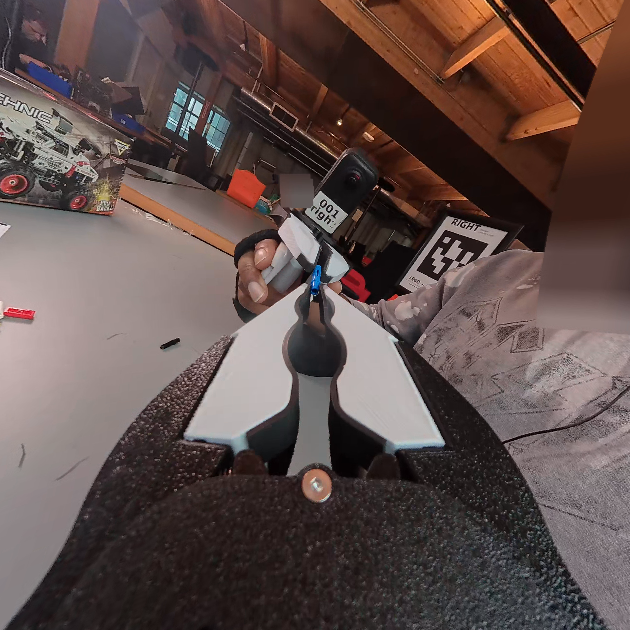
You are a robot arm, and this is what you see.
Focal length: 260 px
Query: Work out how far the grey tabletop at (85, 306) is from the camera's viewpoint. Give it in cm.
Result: From where the picture was taken, the grey tabletop at (85, 306) is about 26cm away.
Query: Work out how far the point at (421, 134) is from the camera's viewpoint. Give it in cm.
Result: From where the picture was taken, the point at (421, 134) is about 360cm away.
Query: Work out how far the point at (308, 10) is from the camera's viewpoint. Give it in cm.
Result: From where the picture was taken, the point at (308, 10) is about 300cm away.
